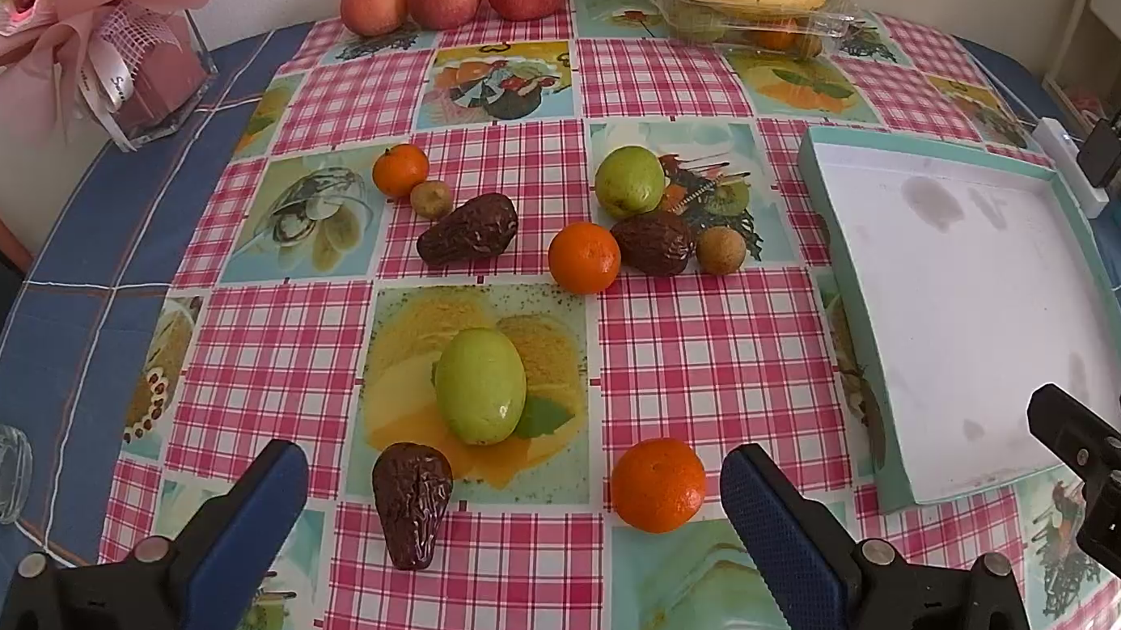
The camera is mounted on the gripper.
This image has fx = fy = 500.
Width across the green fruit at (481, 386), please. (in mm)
Roughly 38 millimetres.
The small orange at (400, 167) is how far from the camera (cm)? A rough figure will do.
Roughly 29 centimetres.
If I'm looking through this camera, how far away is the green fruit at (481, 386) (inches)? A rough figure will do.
Roughly 8 inches.
